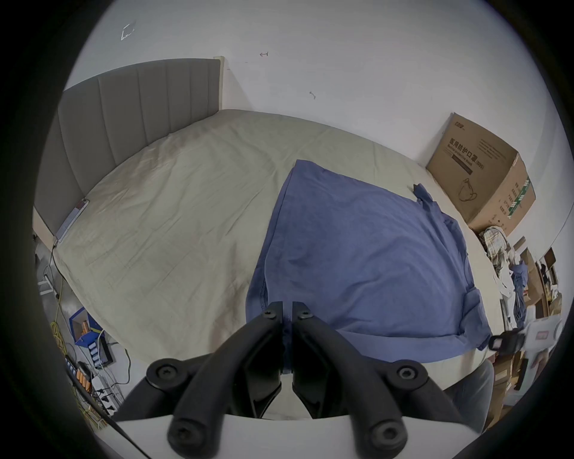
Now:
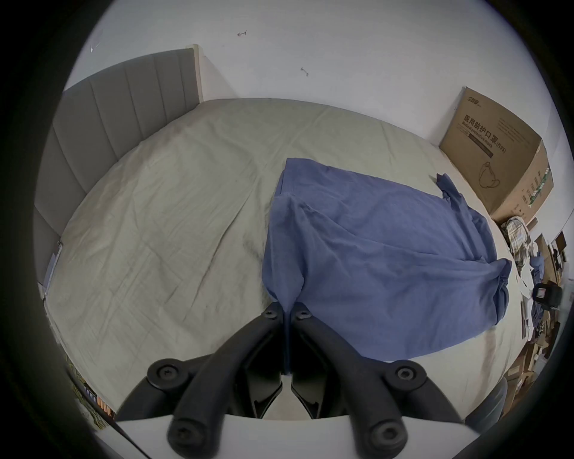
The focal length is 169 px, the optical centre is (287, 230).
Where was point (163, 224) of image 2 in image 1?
[205, 190]
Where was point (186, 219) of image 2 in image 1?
[224, 188]
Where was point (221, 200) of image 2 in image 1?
[249, 180]
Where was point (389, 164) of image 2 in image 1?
[372, 173]
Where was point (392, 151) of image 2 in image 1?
[377, 165]
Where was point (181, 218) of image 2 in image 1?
[219, 187]
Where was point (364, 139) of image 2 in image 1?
[355, 154]
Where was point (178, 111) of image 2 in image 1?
[201, 114]
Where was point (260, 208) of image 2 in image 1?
[277, 188]
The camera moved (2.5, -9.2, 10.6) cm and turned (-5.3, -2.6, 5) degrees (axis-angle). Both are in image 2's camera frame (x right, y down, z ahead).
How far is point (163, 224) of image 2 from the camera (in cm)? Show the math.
In image 1: (205, 190)
Lens distortion: too large to triangulate
Depth by eye ~ 22.0 cm
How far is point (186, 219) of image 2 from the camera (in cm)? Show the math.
In image 1: (224, 188)
Lens distortion: too large to triangulate
Depth by eye ~ 22.9 cm
